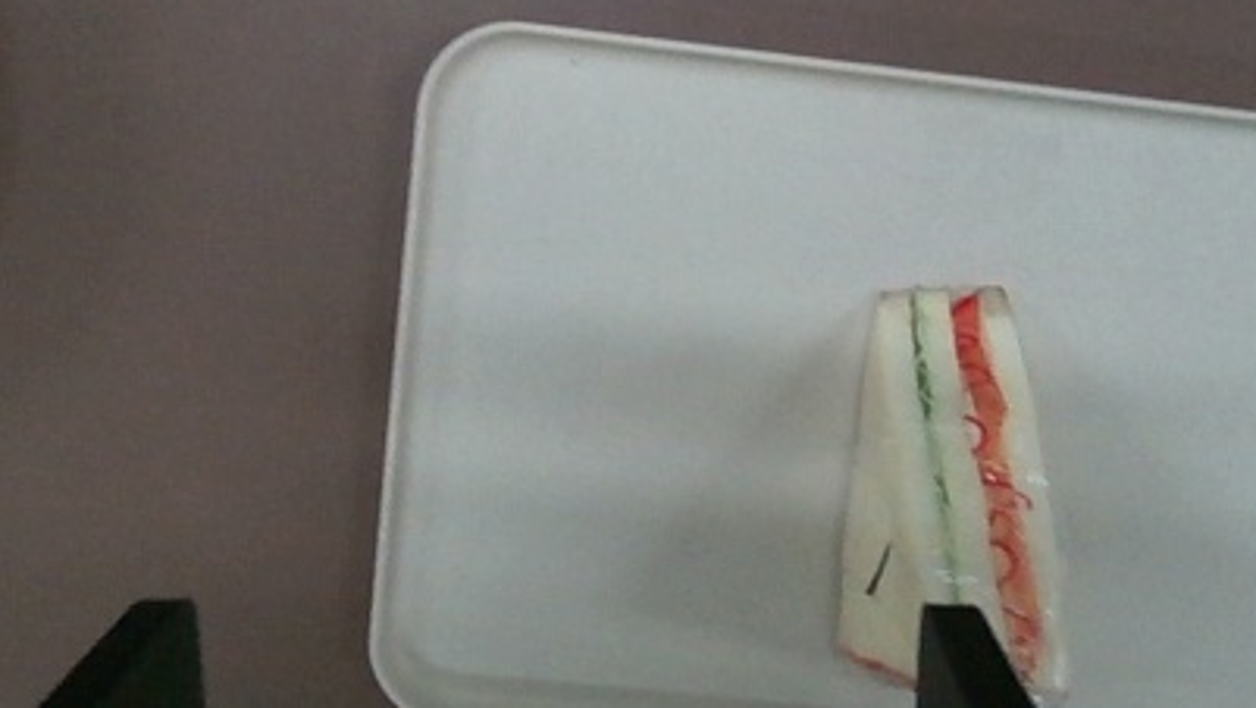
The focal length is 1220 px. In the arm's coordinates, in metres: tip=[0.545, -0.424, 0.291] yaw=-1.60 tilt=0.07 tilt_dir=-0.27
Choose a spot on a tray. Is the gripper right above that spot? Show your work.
Tray: pixel (593, 371)
Where the gripper would land: (609, 299)
Offset right in the image ~ -0.006 m
Offset up in the image ~ -0.026 m
Image right, in the arm's axes = (cos(yaw), sin(yaw)) = (cos(-1.60), sin(-1.60)) = (-0.029, -1.000)
Image up, in the arm's axes = (-sin(yaw), cos(yaw)) = (1.000, -0.029)
Move = offset right * image right + offset up * image up = -0.006 * (-0.029, -1.000) + (-0.026) * (1.000, -0.029) = (-0.026, 0.007) m
Goal = tip + move = (0.545, -0.424) + (-0.026, 0.007) = (0.519, -0.417) m
Distance to move = sqrt((-0.026)**2 + 0.007**2) = 0.027 m
Lined up (within 0.02 m)? 0.027 >= 0.02, so no
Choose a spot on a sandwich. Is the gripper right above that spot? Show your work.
Sandwich: pixel (963, 499)
Where the gripper would land: (609, 299)
Offset right in the image ~ 0.114 m
Offset up in the image ~ -0.057 m
Image right, in the arm's axes = (cos(yaw), sin(yaw)) = (cos(-1.60), sin(-1.60)) = (-0.029, -1.000)
Image up, in the arm's axes = (-sin(yaw), cos(yaw)) = (1.000, -0.029)
Move = offset right * image right + offset up * image up = 0.114 * (-0.029, -1.000) + (-0.057) * (1.000, -0.029) = (-0.060, -0.112) m
Goal = tip + move = (0.545, -0.424) + (-0.060, -0.112) = (0.485, -0.536) m
Distance to move = sqrt((-0.060)**2 + (-0.112)**2) = 0.127 m
Lined up (within 0.02 m)? 0.127 >= 0.02, so no
